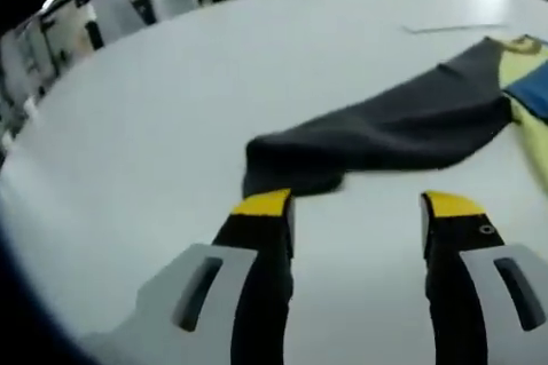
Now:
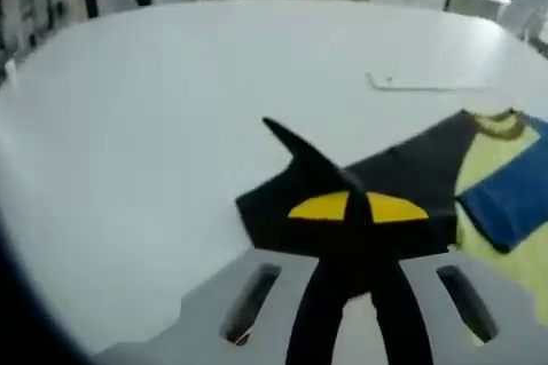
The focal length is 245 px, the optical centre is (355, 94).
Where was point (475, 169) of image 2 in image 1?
[511, 73]
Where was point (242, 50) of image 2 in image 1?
[277, 26]
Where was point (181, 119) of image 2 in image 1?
[240, 80]
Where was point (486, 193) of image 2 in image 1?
[526, 87]
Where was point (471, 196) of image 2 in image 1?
[514, 89]
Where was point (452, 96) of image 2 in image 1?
[475, 31]
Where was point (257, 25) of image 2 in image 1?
[282, 8]
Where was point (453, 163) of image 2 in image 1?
[491, 70]
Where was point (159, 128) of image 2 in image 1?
[219, 92]
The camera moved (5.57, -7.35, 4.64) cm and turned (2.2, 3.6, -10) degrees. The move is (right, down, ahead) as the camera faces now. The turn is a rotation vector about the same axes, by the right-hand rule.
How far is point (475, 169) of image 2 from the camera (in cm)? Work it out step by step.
Match in image 1: (511, 73)
Lens distortion: too large to triangulate
Depth by eye ≈ 26.2 cm
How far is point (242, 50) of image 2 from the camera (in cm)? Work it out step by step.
Match in image 1: (277, 26)
Lens distortion: too large to triangulate
Depth by eye ≈ 46.2 cm
